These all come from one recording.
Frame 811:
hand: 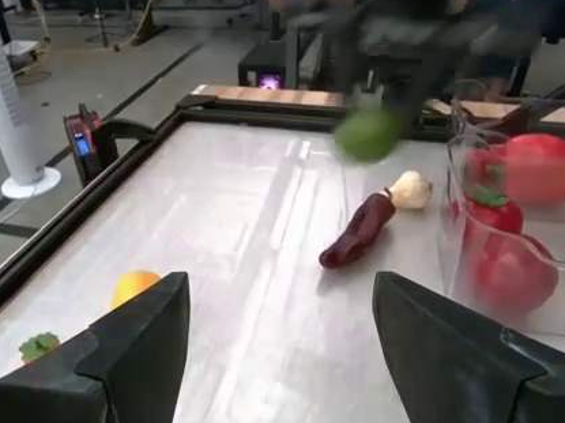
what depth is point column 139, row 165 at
0.64 metres
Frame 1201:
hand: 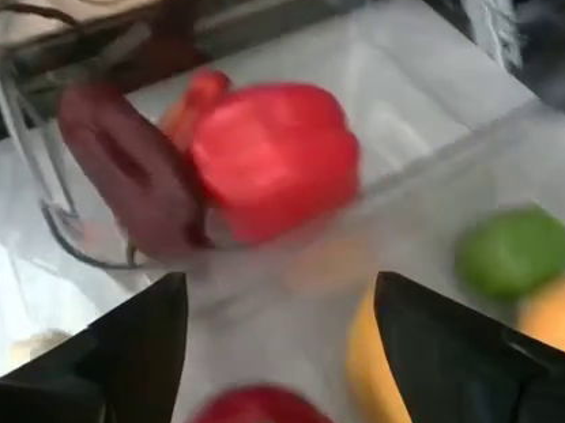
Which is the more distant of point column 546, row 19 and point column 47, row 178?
Point column 546, row 19
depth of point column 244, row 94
0.21 metres
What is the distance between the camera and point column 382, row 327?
0.10 metres
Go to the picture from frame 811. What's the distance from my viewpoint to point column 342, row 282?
0.45 metres
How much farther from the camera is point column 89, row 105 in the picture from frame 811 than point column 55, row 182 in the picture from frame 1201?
2.81 metres
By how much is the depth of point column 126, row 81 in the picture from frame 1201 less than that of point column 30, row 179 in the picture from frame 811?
1.87 metres
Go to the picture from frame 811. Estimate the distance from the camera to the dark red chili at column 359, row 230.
0.46 metres
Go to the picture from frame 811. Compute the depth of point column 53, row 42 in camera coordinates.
4.49 metres
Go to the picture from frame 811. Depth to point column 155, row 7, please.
4.77 metres
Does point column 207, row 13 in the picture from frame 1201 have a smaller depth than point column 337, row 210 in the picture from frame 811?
Yes
